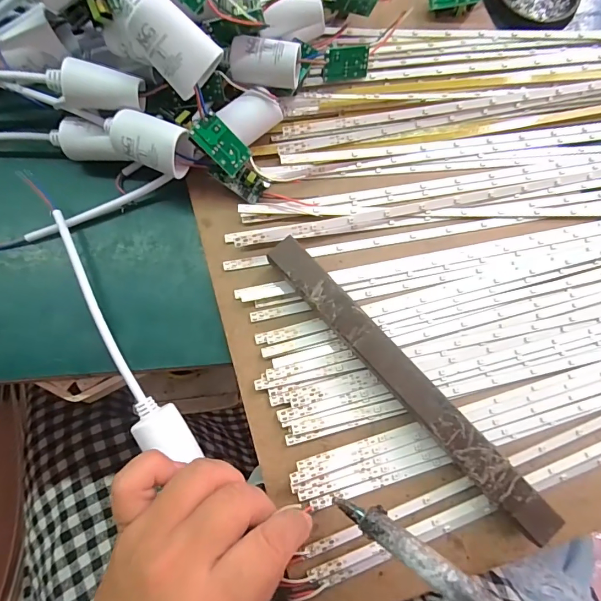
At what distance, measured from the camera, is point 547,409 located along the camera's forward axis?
0.24m

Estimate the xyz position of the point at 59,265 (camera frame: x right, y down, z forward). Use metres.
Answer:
(-0.157, -0.023, 0.259)

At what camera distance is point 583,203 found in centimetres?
27.8

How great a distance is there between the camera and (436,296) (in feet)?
0.84

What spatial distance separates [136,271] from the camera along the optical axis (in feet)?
0.86

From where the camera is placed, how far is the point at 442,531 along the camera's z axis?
0.741 feet

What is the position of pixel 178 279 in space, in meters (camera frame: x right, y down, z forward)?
(-0.080, -0.014, 0.261)

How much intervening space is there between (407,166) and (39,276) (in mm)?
258

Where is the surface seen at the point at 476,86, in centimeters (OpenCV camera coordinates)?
(13.0, -15.8, 29.4)

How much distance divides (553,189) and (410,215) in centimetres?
10.6

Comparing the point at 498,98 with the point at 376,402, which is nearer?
the point at 376,402

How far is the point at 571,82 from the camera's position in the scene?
0.29m

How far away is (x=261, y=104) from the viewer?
25.9 centimetres

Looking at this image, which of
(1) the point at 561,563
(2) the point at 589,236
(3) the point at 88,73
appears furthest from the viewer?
(1) the point at 561,563

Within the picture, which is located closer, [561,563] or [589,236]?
[589,236]

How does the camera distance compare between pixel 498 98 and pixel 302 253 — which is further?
pixel 498 98

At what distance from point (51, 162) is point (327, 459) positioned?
0.27 m

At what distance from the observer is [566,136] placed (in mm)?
292

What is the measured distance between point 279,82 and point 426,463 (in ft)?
0.84

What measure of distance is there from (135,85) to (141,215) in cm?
7.9

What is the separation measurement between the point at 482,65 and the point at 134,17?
243 mm

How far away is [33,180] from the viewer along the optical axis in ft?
0.85

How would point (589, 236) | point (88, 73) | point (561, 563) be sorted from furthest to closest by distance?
point (561, 563) > point (589, 236) > point (88, 73)
